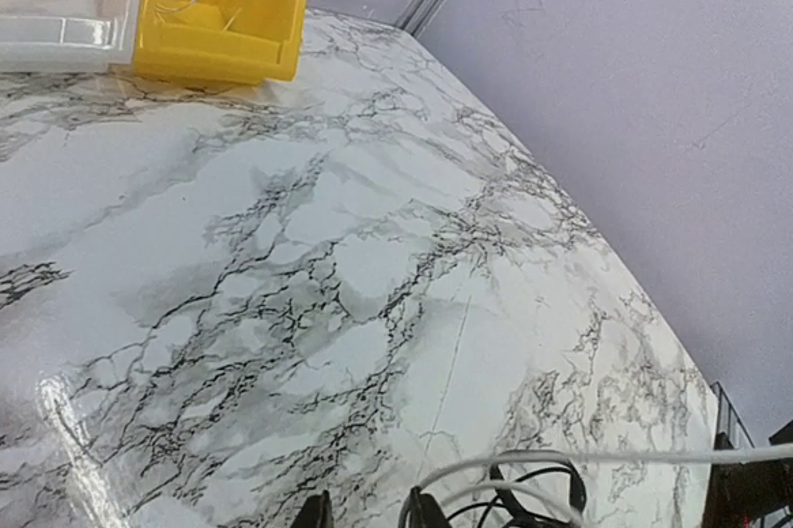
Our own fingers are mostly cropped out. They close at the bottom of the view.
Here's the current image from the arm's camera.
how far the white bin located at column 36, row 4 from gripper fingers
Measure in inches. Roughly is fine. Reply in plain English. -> Distance from the fingertips to the white bin located at column 36, row 4: 16 inches.
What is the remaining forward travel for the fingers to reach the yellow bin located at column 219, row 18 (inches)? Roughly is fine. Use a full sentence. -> Measured along the approach axis, the fingertips are short of the yellow bin located at column 219, row 18 by 15 inches.
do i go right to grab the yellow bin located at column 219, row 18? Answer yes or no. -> No.
